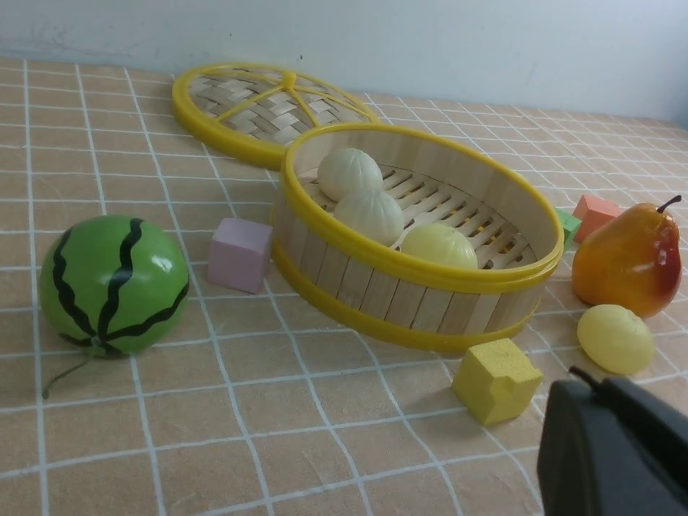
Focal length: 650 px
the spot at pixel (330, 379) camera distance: 0.389 meters
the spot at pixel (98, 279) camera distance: 0.321 meters
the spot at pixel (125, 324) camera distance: 0.331 meters
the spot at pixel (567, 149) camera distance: 0.856 meters
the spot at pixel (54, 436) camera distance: 0.310 meters
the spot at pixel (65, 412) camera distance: 0.323 meters
